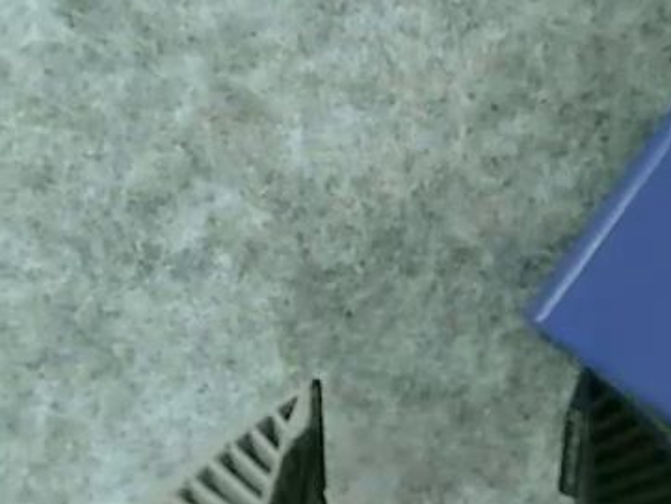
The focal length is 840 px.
distance between the surface at (x=636, y=253) and the surface at (x=138, y=443) (cm):
8
straight-line distance the surface at (x=283, y=196) to the dark blue triangle near (x=668, y=289) (cm):
6
viewer distance to the surface at (x=54, y=495) (cm):
14
the surface at (x=160, y=185) / the surface at (x=434, y=235) distance (cm):
4
